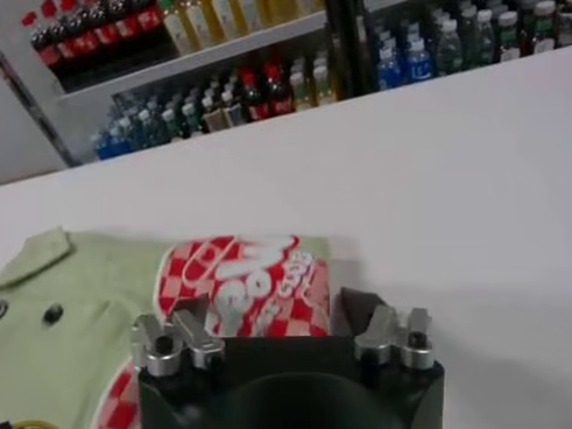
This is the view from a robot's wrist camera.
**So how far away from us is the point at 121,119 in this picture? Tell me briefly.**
125.6 centimetres.

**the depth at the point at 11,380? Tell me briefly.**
Roughly 25.3 centimetres.

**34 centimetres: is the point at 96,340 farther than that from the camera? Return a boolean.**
false

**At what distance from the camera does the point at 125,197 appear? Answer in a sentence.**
I'd say 38.8 centimetres.

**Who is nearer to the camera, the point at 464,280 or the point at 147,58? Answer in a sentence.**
The point at 464,280 sits closer.

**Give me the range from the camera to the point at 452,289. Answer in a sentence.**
That's 21.0 centimetres.

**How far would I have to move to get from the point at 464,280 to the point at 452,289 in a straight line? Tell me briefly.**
Just about 0.9 centimetres.

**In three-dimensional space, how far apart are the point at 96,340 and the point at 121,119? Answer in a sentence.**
They're about 116.1 centimetres apart.

